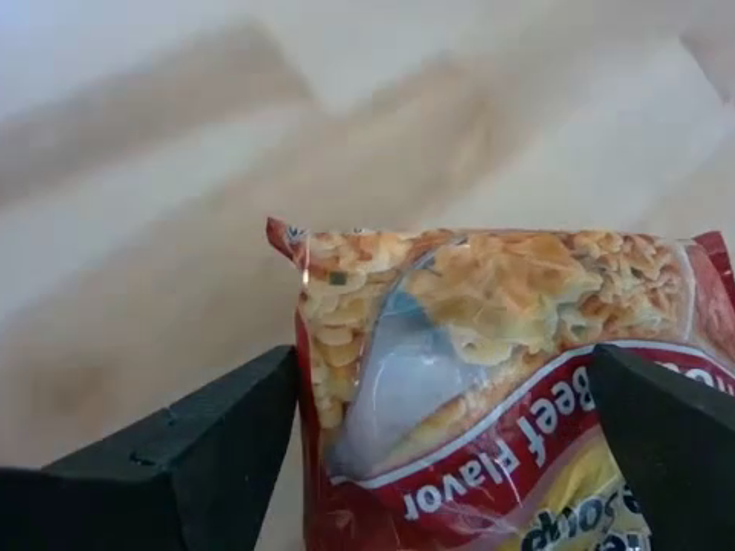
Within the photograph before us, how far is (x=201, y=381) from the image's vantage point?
0.127 m

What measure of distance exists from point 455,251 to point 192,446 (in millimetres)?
61

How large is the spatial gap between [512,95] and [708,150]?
0.262ft

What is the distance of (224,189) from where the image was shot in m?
0.139

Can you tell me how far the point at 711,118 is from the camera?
0.584 ft

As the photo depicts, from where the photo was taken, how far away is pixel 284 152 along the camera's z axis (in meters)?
0.144

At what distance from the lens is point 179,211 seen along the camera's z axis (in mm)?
136

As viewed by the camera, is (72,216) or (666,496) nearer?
(666,496)

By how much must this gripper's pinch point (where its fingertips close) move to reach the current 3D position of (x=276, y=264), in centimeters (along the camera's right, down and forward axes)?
(-4.2, -2.3, 2.9)

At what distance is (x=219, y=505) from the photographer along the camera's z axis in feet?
0.239

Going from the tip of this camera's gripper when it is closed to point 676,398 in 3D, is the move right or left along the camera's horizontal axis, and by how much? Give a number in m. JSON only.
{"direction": "right", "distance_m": 0.031}

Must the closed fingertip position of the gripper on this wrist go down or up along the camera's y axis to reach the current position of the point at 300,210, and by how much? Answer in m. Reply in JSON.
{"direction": "up", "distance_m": 0.038}

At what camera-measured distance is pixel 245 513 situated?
0.082 m

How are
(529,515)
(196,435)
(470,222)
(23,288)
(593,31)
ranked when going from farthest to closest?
1. (593,31)
2. (470,222)
3. (23,288)
4. (529,515)
5. (196,435)

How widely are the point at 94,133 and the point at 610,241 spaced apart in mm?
133

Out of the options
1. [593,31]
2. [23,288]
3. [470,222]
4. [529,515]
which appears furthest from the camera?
[593,31]

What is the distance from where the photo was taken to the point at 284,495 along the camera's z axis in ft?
0.409

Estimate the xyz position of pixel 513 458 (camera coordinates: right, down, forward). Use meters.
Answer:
(0.028, 0.035, 0.094)

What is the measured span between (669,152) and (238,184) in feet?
0.489

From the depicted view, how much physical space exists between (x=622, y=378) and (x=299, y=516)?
0.275 ft

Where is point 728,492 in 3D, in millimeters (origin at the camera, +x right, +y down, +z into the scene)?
(50, 30, 64)

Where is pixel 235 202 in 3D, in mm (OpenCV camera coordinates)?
(-36, -20, 139)

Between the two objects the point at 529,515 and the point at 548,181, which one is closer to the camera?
the point at 529,515

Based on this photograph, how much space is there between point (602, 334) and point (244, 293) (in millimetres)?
89

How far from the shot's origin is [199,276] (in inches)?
5.23

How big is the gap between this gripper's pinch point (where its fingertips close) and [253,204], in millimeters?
70

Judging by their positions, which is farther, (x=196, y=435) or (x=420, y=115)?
(x=420, y=115)
